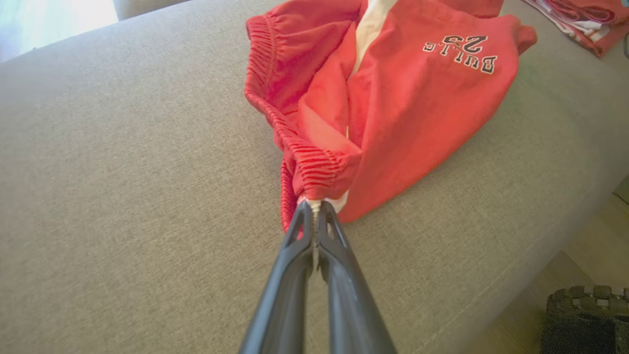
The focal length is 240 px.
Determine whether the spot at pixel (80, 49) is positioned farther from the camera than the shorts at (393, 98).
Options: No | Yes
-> Yes
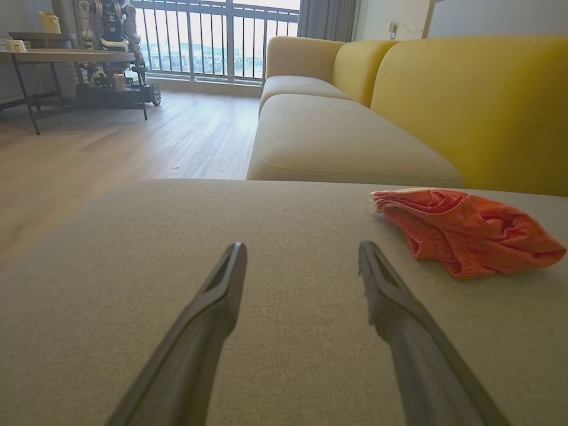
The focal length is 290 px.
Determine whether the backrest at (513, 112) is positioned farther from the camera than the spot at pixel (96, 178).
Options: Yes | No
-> No
